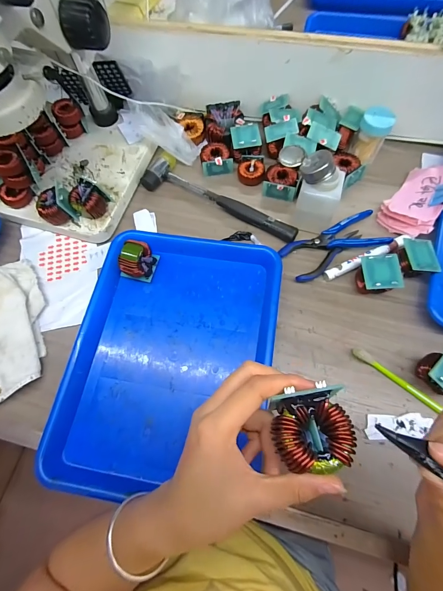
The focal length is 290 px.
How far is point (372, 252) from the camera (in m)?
0.40
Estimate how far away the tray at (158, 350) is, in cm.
37.5
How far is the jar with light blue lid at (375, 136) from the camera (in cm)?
45.5
